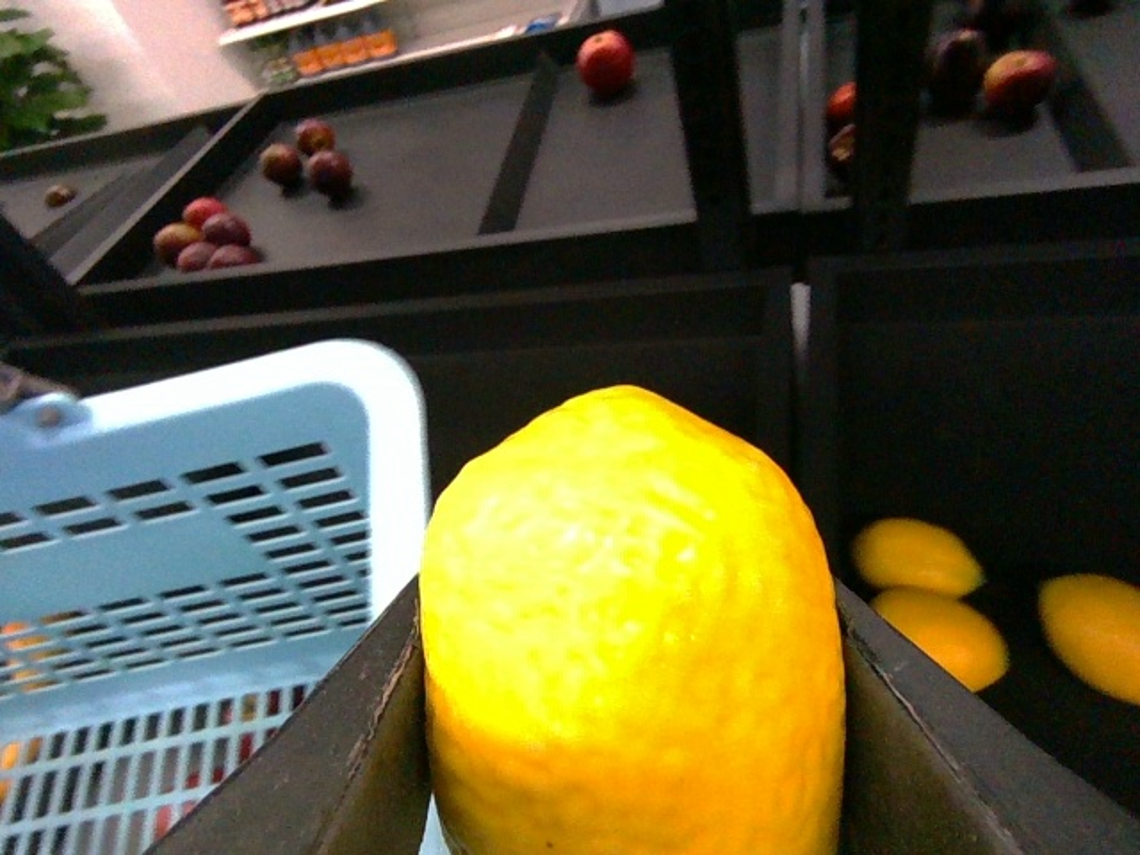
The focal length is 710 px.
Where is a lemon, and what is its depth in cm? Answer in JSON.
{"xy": [633, 624], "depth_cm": 6.8}
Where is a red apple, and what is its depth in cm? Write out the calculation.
Location: (608, 57)
Edges: (593, 36), (621, 92)
Apparent size = √((621 − 593)² + (92 − 36)²) = 63 px
Physical size ≈ 9.9 cm
Distance from the camera = focal length × physical size ÷ apparent size = 710 × 9.9 ÷ 63 = 111.6 cm
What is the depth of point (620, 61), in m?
1.152
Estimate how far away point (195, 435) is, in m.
0.240
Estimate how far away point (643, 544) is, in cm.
7.0
